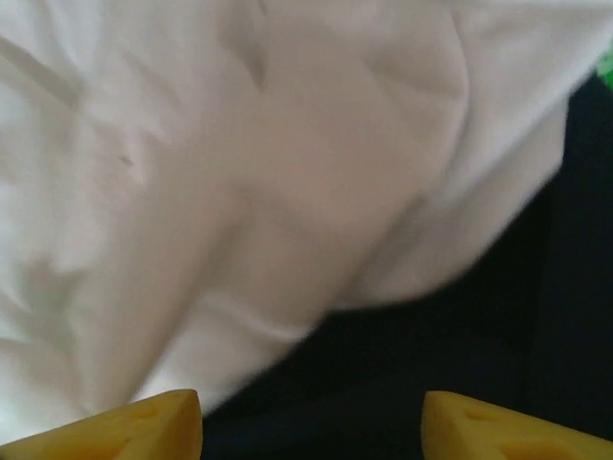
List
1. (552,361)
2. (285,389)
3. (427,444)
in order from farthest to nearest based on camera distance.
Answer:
(285,389)
(552,361)
(427,444)

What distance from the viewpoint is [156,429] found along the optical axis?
2.81 inches

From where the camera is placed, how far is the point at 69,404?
0.440 feet

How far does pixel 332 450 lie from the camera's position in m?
0.13

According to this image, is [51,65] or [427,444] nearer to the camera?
[427,444]

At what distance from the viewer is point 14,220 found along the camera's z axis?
128 mm

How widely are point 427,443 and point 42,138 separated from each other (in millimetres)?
128

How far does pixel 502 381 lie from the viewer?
0.12 meters

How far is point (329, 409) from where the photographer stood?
132 mm

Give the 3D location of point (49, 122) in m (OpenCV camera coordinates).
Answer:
(-0.073, -0.031, 0.128)

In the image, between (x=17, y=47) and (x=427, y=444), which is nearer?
(x=427, y=444)

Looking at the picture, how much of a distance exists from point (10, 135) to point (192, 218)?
0.06m

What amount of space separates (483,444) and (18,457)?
69mm

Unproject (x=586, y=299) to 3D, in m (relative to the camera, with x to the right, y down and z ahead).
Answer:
(0.075, 0.019, 0.119)

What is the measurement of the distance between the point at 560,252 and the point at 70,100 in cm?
14.6

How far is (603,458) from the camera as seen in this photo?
6.3 cm

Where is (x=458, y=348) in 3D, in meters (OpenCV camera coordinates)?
(0.045, 0.035, 0.132)

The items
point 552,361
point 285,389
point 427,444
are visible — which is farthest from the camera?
point 285,389

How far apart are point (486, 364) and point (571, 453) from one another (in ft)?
0.20

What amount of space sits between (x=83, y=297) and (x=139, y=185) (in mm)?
37

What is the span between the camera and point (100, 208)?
126 millimetres

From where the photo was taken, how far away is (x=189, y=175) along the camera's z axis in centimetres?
13.4

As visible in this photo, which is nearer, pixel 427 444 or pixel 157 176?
pixel 427 444
